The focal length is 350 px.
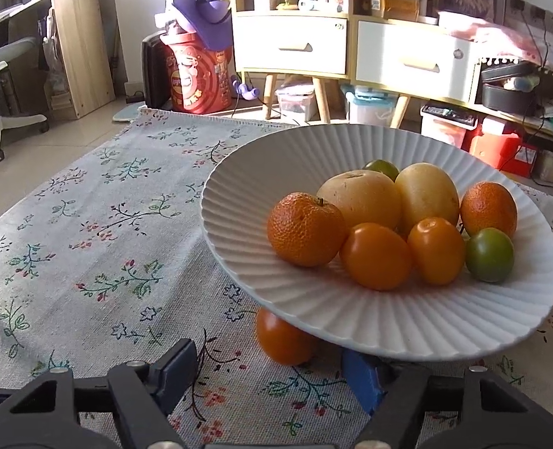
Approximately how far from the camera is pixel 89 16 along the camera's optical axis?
136.2 centimetres

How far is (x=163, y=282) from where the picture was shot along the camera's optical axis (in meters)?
0.189

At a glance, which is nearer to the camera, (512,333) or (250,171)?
(512,333)

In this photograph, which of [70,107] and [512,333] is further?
[70,107]

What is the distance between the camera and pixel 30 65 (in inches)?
53.83

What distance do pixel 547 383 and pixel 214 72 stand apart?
1.375m

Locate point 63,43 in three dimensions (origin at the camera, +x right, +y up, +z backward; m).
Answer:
(-0.984, 0.895, -1.279)

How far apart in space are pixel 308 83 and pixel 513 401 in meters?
1.223

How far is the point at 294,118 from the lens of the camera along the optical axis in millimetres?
1236

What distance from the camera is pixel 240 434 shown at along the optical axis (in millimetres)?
123

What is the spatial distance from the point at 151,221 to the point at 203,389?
0.131 metres

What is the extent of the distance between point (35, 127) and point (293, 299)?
197.8cm

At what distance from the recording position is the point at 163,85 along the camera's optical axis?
1.298 metres

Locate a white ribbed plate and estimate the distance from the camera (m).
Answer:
(366, 323), 0.131 m

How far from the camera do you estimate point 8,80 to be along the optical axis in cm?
139.8

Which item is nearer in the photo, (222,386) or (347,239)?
(222,386)

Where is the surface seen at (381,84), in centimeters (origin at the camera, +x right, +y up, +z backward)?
(32.8, 44.4, -101.2)

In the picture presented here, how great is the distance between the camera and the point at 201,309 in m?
0.176
